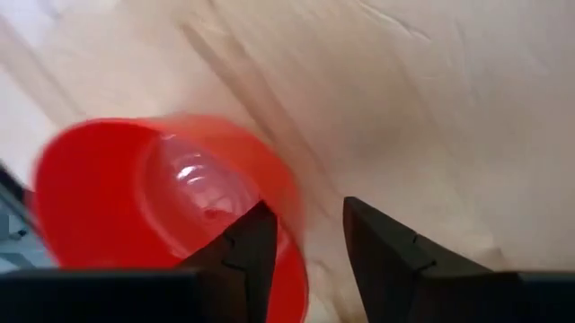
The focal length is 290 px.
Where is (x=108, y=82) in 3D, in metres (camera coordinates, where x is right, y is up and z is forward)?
(-0.088, 0.039, 0.141)

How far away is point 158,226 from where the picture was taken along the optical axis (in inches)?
6.44

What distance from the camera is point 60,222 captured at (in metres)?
0.135

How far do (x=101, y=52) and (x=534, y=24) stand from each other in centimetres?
17.0

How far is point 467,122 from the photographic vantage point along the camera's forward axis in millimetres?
108

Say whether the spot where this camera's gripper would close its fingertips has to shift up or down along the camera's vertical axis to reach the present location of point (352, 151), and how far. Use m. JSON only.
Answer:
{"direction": "up", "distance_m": 0.023}

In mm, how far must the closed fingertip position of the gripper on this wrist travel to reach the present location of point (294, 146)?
34

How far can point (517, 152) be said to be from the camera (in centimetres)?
10.7

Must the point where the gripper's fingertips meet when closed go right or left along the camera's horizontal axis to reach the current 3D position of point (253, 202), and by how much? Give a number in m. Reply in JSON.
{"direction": "left", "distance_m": 0.027}

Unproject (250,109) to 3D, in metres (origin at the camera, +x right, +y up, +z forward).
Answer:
(-0.016, 0.023, 0.128)

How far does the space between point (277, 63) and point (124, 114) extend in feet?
0.281

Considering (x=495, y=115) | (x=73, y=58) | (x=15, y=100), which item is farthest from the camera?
(x=15, y=100)

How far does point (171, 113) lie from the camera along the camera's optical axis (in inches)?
5.49

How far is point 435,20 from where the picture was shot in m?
0.097

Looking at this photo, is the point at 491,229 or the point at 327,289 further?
the point at 327,289

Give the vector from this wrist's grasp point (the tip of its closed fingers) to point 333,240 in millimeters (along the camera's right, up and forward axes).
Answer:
(13, -21, 38)

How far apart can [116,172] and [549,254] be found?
0.199 meters

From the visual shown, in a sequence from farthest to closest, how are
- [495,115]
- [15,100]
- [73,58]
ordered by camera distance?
[15,100] > [73,58] > [495,115]

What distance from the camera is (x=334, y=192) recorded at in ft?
0.442

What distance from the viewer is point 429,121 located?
11.1cm

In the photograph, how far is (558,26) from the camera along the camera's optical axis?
89 mm

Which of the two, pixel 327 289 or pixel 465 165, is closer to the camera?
pixel 465 165

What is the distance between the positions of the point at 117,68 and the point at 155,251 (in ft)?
0.319

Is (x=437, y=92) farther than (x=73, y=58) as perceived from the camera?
No

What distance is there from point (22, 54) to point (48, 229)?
9.1 centimetres

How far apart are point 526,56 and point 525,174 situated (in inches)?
1.74

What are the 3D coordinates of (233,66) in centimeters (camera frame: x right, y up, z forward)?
(-2.3, 4.0, 12.2)
